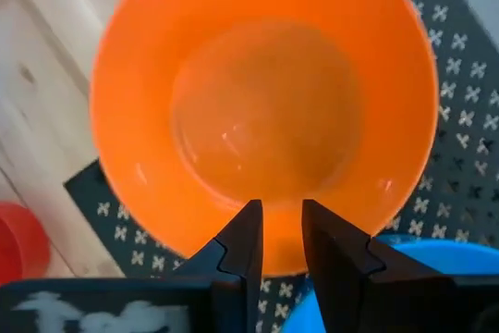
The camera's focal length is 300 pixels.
Operator: Hey, is the blue bowl at pixel 471,255 within 3 centimeters of your fingertips right now?
Robot: No.
Operator: Give me the side offset to the red bowl at pixel 7,245, measured from the fingertips.
Robot: Left: 27 centimeters.
Operator: how far in front of the tool tip is the red bowl at pixel 7,245, along the approach
Robot: Roughly 16 centimeters.
